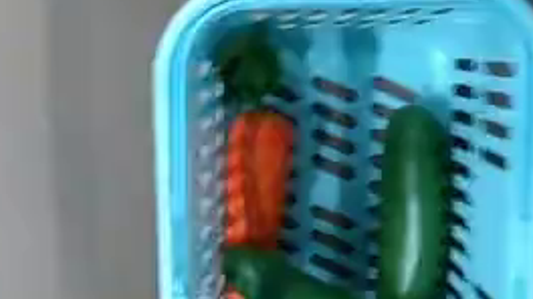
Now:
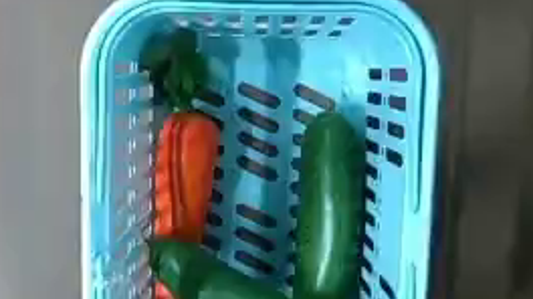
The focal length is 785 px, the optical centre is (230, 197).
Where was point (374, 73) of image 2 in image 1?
[462, 64]
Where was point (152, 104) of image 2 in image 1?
[222, 102]
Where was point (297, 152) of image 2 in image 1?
[378, 149]
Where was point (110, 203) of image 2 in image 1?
[188, 216]
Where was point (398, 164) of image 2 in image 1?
[500, 167]
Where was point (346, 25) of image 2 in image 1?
[440, 15]
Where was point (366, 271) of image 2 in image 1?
[455, 277]
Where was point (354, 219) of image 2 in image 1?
[440, 220]
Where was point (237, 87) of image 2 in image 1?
[310, 81]
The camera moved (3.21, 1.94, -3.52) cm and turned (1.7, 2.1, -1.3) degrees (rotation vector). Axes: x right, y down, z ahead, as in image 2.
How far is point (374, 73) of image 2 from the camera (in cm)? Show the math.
In image 1: (462, 64)
Lens distortion: small
Corrected for the turn = (462, 64) rotated by (-1.7, -2.1, 1.3) degrees = (433, 94)
Parallax in x = 433 − 374 = 59 px
Pixels from centre = 433 − 230 = 203 px
Depth = (focal length × move right − pixels from centre × move ahead) ÷ parallax = (785 × 3.21 − 203 × (-3.52)) ÷ 59 = (2519.85 − (-714.56)) ÷ 59 = 3234.41 ÷ 59 = 54.8 cm
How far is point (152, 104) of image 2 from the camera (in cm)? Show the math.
In image 1: (222, 102)
Lens distortion: small
Corrected for the turn = (222, 102) rotated by (-1.7, -2.1, 1.3) degrees = (195, 125)
Parallax in x = 195 − 152 = 43 px
Pixels from centre = 195 − 230 = -35 px
Depth = (focal length × move right − pixels from centre × move ahead) ÷ parallax = (785 × 3.21 − (-35) × (-3.52)) ÷ 43 = (2519.85 − 123.2) ÷ 43 = 2396.65 ÷ 43 = 55.7 cm
